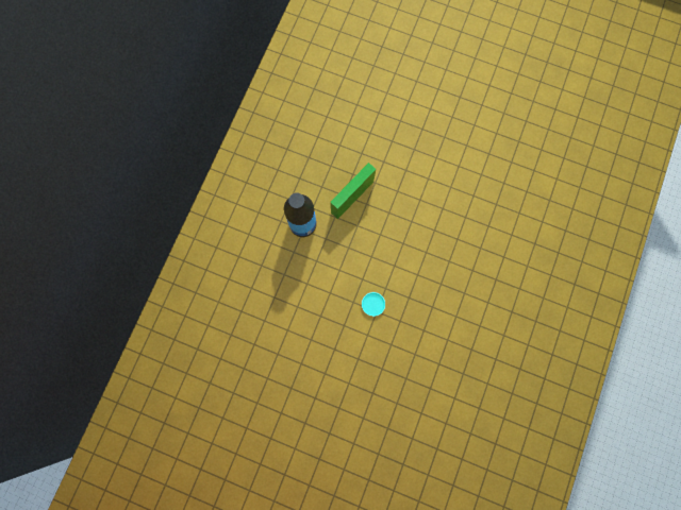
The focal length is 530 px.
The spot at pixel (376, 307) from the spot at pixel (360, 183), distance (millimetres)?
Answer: 267 millimeters
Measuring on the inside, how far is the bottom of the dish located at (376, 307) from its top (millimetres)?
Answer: 7 millimeters
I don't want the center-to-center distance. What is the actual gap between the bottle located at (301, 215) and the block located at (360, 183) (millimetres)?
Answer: 36 millimeters
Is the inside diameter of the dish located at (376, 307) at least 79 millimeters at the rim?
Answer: no
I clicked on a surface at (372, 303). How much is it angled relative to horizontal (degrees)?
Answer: 0°
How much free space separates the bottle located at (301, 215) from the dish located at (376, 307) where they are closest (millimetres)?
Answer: 180 millimeters
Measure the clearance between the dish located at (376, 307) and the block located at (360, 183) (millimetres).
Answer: 179 millimeters
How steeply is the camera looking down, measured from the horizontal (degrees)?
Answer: 79°
